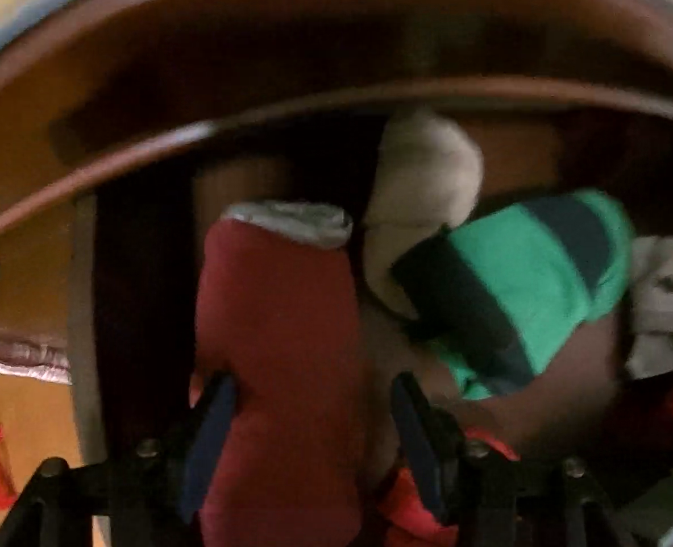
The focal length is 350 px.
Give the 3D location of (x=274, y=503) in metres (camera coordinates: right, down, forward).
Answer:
(-0.019, 0.074, 0.093)

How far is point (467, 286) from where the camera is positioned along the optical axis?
14.0cm

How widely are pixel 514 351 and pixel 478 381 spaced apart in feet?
0.07

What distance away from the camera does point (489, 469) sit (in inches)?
2.61

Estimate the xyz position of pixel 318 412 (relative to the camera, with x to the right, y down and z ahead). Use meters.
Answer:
(-0.006, 0.048, 0.114)

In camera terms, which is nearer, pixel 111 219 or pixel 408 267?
pixel 111 219

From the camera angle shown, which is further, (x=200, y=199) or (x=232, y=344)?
(x=200, y=199)

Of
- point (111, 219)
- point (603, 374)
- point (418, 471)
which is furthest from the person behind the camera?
point (603, 374)

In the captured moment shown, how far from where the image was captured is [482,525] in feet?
0.16

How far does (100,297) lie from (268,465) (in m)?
0.08

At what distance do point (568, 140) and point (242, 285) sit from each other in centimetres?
23.2

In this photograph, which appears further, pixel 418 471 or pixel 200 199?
pixel 200 199

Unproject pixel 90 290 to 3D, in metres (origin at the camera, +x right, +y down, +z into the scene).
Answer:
(-0.079, 0.005, 0.092)

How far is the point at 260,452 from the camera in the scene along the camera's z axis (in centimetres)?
10.2

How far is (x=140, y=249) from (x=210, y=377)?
0.200 feet

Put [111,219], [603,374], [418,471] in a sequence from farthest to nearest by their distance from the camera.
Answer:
[603,374], [111,219], [418,471]

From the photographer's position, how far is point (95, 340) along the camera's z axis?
88mm

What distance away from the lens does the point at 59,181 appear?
7.4 cm

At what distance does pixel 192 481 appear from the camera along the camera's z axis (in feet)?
0.23

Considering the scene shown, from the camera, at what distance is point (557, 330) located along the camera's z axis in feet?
0.44

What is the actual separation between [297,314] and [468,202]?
9.6cm

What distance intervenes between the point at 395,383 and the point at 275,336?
46 mm

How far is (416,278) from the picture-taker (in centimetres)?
15.3
